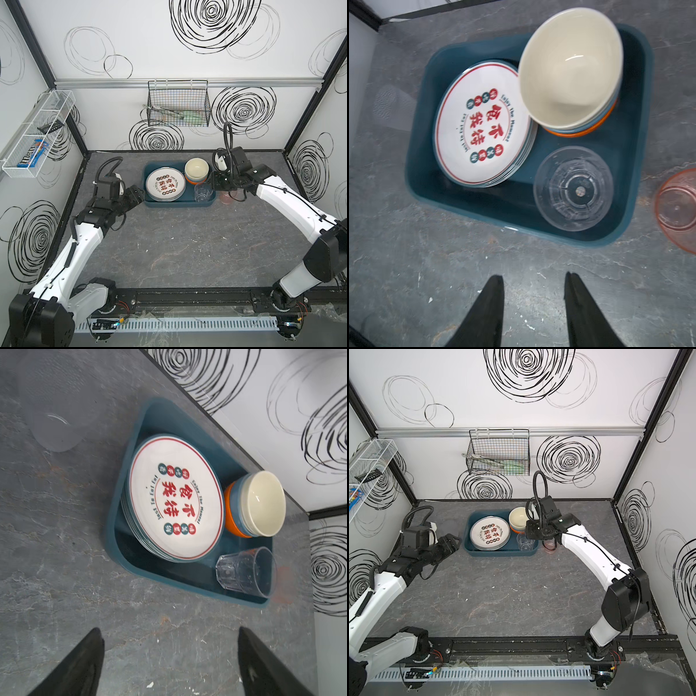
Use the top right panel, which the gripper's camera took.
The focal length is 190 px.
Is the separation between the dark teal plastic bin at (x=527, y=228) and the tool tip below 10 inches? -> yes
